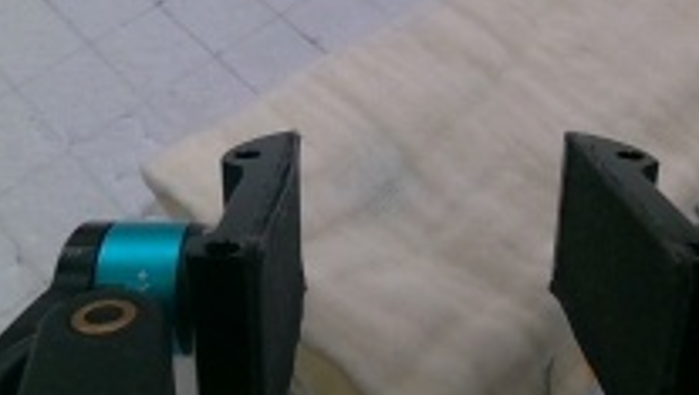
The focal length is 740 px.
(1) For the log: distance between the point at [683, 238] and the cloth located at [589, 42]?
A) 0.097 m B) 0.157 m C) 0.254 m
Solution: A
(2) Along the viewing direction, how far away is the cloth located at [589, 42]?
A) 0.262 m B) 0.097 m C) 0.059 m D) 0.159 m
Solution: D
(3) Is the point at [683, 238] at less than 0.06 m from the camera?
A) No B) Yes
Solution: A
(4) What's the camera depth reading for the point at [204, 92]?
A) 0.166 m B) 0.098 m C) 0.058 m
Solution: A
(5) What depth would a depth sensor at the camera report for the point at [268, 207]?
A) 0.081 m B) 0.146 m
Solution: A
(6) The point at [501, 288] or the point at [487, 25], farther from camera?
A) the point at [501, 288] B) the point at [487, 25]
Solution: B
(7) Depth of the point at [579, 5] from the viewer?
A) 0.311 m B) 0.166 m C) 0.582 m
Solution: B
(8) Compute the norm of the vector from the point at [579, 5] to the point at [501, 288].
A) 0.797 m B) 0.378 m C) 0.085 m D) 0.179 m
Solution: C
